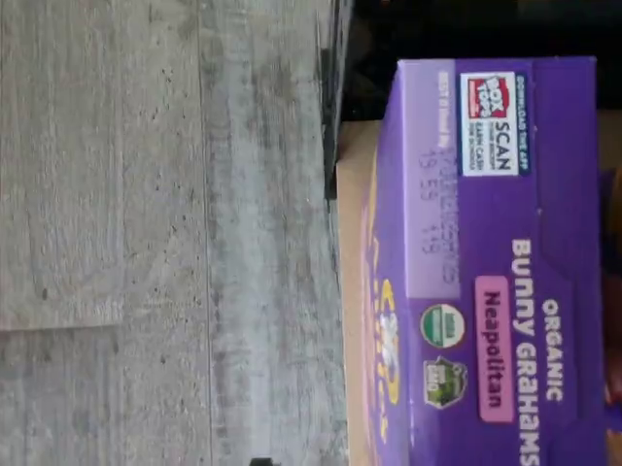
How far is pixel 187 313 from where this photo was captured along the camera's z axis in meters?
0.400

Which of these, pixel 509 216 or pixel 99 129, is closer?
pixel 509 216

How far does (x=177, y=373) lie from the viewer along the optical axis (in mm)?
395

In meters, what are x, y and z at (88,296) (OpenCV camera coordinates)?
(-0.157, 0.036, 0.400)

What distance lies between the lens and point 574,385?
128 mm

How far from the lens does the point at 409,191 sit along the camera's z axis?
13.6 centimetres

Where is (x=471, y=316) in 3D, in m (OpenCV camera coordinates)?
(0.034, 0.016, 0.131)

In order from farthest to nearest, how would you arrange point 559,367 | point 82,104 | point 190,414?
1. point 82,104
2. point 190,414
3. point 559,367

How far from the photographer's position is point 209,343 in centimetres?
39.8

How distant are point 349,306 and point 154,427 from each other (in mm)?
164

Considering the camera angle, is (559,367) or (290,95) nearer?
(559,367)

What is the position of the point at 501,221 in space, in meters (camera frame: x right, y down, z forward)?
(0.041, -0.005, 0.133)

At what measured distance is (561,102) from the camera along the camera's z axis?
0.136 m

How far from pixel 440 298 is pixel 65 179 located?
1.150 feet

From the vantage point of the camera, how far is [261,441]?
391 millimetres

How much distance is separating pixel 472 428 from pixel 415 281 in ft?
0.111

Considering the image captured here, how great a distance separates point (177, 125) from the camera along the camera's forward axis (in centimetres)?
41.7

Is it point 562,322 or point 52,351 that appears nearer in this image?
point 562,322

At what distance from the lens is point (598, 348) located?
0.130 metres

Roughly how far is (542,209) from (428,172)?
27 mm

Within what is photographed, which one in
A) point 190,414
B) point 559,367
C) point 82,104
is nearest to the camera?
point 559,367

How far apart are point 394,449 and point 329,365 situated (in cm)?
24.1
